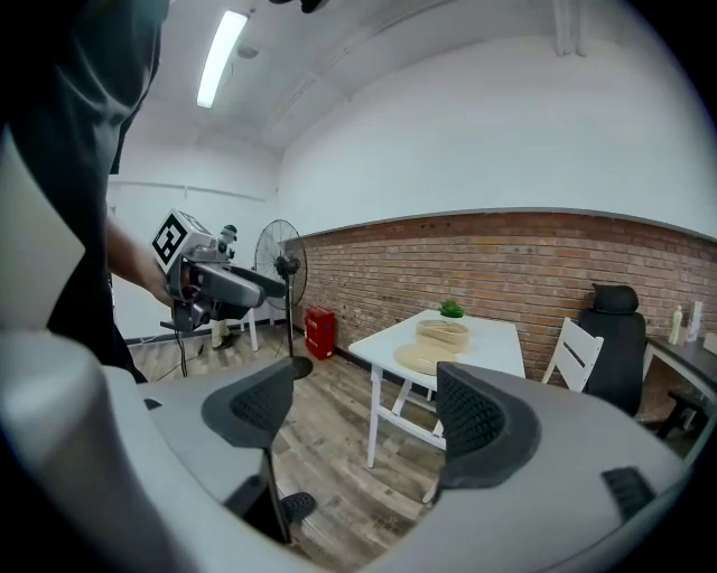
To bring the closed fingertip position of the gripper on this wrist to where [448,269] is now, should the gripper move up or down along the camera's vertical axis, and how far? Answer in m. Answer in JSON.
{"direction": "up", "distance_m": 0.145}

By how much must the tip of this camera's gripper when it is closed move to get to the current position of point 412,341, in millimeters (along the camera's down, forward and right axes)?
(207, 588, 234)

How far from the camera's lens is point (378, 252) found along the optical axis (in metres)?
1.535

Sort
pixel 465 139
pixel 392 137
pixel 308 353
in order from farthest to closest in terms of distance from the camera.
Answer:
pixel 308 353
pixel 392 137
pixel 465 139

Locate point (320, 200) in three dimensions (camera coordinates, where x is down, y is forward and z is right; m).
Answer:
(-0.950, 1.855, -0.458)

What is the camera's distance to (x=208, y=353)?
1617 millimetres

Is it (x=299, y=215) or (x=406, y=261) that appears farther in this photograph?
(x=299, y=215)

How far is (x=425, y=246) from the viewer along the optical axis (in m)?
1.241

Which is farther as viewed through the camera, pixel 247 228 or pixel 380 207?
pixel 247 228

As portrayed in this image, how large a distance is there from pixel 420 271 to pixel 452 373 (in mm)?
1285

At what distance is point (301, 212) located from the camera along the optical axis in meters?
2.158

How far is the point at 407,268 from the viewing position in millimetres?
1352

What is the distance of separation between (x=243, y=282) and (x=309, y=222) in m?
2.078

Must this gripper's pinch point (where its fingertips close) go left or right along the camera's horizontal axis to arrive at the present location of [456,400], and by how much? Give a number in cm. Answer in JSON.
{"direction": "right", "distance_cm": 5.1}

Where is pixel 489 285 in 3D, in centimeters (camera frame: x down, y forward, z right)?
(2.6, 95.5, 83.9)

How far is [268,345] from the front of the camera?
208.1cm

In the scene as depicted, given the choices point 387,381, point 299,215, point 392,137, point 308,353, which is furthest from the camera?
point 299,215

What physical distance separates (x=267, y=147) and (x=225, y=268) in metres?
3.627

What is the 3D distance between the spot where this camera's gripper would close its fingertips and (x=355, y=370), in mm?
1759

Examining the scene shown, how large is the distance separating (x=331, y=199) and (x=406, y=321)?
4.880ft

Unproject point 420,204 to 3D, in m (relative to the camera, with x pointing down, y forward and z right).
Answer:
(-0.550, 1.105, 0.428)

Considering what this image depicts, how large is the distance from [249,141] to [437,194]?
3.338m

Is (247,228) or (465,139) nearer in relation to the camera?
(465,139)

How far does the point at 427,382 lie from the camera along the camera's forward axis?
43.0cm

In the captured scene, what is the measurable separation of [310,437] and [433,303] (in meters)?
1.266

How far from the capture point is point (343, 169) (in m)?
1.587

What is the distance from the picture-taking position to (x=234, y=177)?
7.150 feet
